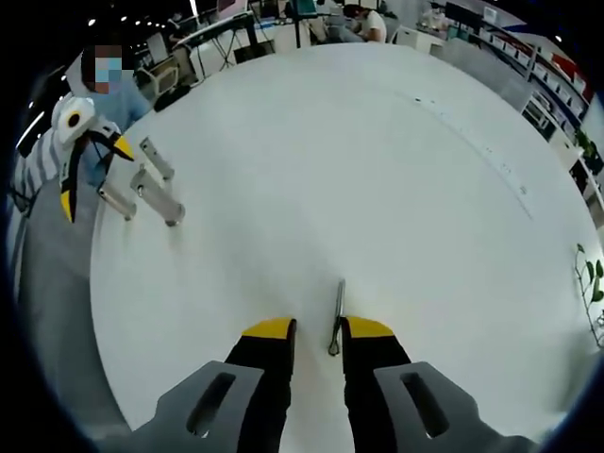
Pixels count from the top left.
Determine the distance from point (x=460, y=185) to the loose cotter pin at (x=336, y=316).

~184 millimeters

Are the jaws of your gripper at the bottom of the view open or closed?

Open

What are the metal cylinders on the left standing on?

They are standing on the white table.

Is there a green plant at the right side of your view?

Yes, a plant with green leaves is at the right edge.

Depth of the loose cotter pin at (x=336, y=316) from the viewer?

~125 millimeters

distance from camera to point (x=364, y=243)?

~149 millimeters

